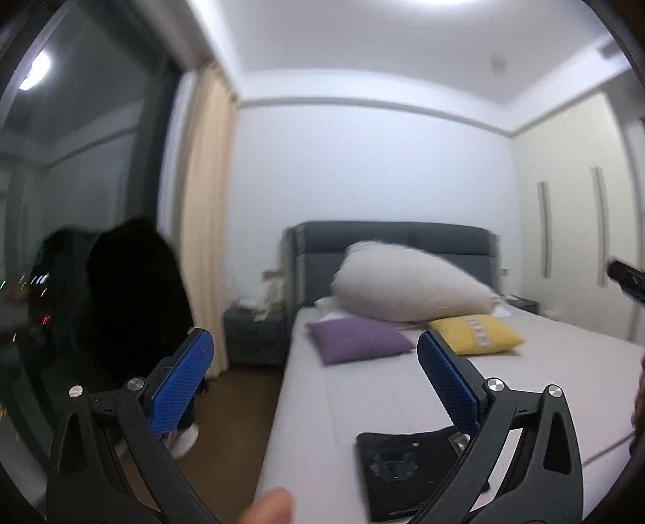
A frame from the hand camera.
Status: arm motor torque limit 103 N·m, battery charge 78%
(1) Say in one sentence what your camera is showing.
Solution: My gripper's two blue-padded fingers are in front of a bed with several pillows in a bedroom, with a dark window on the left.
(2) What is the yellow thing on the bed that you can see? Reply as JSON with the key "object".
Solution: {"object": "cushion"}
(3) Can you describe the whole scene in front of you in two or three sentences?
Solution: I'm in a bedroom with white walls, where a bed with white bedding stands against a dark grey headboard and holds pillows and a flat black item. On the left are a beige curtain, a dark nightstand and a large window with lights showing in it, and a person in dark clothing is standing near it. Pale wardrobe doors with long handles line the right side.
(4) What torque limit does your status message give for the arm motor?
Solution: 103 N·m
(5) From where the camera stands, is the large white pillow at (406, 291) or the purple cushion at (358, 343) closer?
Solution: purple cushion
